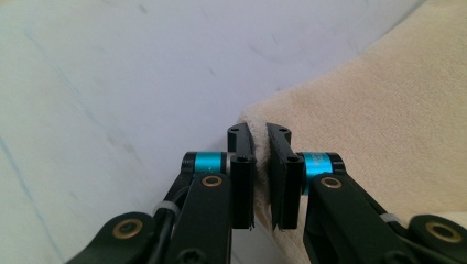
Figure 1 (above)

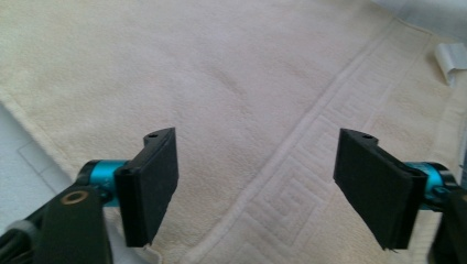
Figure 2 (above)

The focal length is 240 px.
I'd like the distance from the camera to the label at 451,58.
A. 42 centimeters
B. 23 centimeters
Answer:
B
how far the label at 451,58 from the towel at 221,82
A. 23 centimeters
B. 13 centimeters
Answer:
A
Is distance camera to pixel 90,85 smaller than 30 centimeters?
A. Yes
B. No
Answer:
A
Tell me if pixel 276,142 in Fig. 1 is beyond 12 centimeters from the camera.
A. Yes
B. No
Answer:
B
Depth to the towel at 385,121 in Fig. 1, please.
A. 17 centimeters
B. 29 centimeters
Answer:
A
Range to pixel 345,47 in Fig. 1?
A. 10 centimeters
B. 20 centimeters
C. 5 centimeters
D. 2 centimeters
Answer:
B
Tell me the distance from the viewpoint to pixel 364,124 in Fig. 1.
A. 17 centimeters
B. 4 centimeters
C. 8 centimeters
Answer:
A
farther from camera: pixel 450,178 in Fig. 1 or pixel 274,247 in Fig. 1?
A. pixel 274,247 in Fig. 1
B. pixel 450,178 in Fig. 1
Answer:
B
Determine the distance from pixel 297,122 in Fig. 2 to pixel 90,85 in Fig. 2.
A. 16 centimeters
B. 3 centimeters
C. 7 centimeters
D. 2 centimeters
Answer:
A
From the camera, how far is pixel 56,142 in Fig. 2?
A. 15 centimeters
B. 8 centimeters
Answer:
A
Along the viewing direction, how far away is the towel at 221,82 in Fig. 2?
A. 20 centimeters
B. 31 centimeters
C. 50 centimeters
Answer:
A
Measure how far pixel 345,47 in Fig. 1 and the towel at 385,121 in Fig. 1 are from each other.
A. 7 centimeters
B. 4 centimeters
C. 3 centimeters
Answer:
A
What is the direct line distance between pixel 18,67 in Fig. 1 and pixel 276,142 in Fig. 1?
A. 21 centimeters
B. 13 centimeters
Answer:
A
